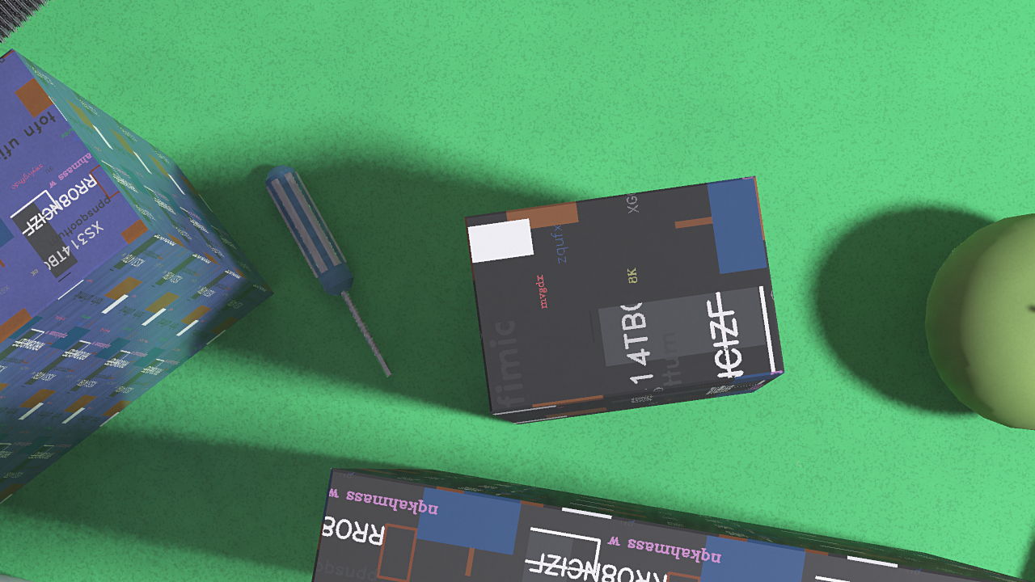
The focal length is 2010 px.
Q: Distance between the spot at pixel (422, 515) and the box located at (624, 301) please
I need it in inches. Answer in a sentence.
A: It comes to 5.8 inches.
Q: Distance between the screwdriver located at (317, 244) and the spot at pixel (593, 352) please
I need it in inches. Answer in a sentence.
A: It comes to 7.7 inches.
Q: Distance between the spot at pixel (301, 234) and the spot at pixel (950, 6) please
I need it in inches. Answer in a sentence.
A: It comes to 10.9 inches.
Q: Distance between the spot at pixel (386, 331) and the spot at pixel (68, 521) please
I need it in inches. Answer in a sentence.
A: It comes to 5.9 inches.
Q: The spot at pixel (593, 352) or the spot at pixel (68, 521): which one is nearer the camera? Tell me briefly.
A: The spot at pixel (593, 352), by the look of it.
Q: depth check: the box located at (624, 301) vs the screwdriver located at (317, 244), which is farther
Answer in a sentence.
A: The more distant is the screwdriver.
